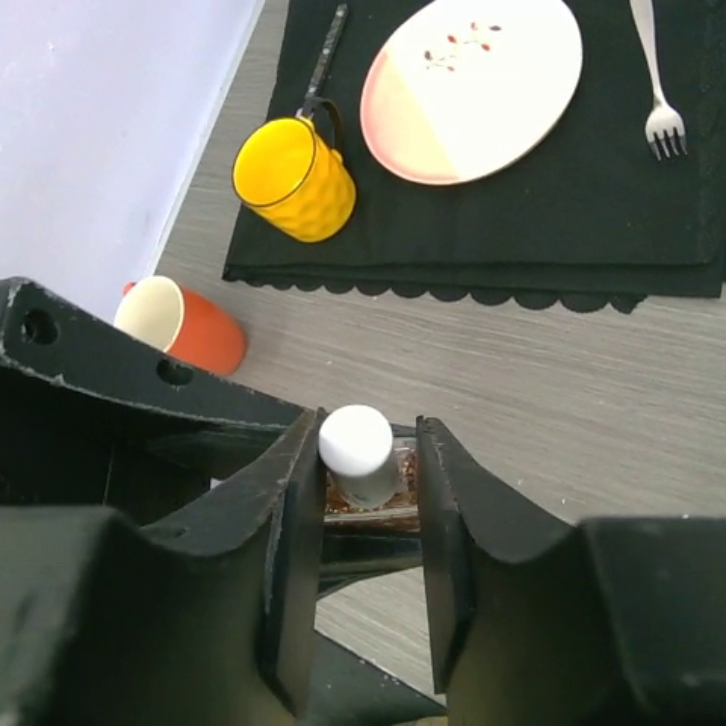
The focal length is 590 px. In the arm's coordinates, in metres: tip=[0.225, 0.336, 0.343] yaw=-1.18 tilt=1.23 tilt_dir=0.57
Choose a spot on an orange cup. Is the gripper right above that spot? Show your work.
Orange cup: at (185, 325)
Going straight down, the gripper lands at: (581, 513)
Gap right in the picture: about -0.291 m
Gap up in the picture: about 0.155 m
Picture right, in the arm's axes = (cos(yaw), sin(yaw)) = (cos(-1.18), sin(-1.18)) = (0.381, -0.925)
Picture up, in the arm's axes = (-sin(yaw), cos(yaw)) = (0.925, 0.381)
Move = gap right * picture right + gap up * picture up = -0.291 * (0.381, -0.925) + 0.155 * (0.925, 0.381) = (0.033, 0.328) m
Target = tip + move = (0.225, 0.336) + (0.033, 0.328) = (0.258, 0.664) m
Length of the move = sqrt(0.033^2 + 0.328^2) = 0.330 m
Lined up (within 0.02 m)? 0.330 >= 0.02, so no
